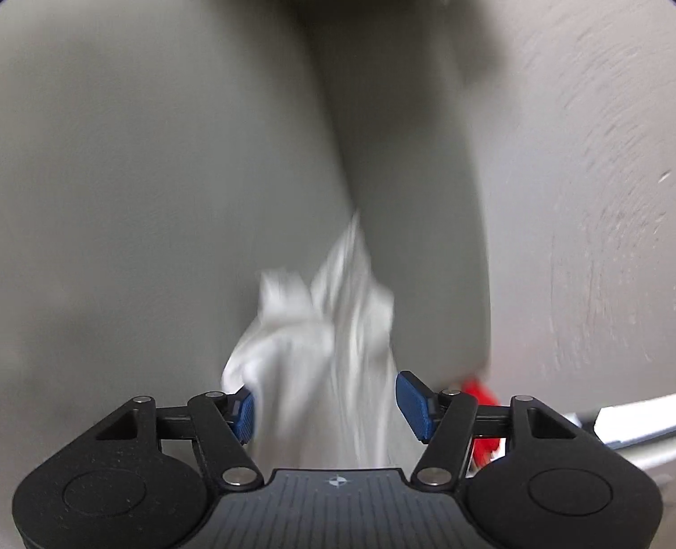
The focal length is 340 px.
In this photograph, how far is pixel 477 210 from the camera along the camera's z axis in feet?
2.054

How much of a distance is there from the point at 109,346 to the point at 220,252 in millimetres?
100

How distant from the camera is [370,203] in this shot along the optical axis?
1.918 feet

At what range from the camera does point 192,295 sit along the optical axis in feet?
0.531

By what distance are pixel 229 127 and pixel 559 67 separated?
757mm

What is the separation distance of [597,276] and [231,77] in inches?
35.59

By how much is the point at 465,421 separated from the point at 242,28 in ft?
1.240

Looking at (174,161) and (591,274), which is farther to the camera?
(591,274)

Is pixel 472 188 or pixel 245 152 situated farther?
pixel 472 188

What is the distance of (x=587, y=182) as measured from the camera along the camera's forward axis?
0.615 m

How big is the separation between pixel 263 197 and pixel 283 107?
141 mm

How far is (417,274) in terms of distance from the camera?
63.9 centimetres

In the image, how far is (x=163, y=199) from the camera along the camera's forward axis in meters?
0.153

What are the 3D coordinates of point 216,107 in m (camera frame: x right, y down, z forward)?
(-0.088, -0.125, 0.214)

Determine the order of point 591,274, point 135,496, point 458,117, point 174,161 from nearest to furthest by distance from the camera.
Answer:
point 135,496 < point 174,161 < point 458,117 < point 591,274

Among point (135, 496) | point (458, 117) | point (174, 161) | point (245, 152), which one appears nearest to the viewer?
point (135, 496)

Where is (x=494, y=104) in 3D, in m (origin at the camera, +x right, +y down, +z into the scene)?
(0.345, -0.388, 0.621)

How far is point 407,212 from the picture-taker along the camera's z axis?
60.1 cm

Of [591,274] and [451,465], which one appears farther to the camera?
[591,274]

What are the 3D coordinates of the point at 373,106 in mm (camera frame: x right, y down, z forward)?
(62, -298, 537)

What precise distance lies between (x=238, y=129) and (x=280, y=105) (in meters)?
0.113

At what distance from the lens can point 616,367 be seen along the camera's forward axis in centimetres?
75.2

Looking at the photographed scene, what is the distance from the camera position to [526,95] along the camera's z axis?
1.938ft
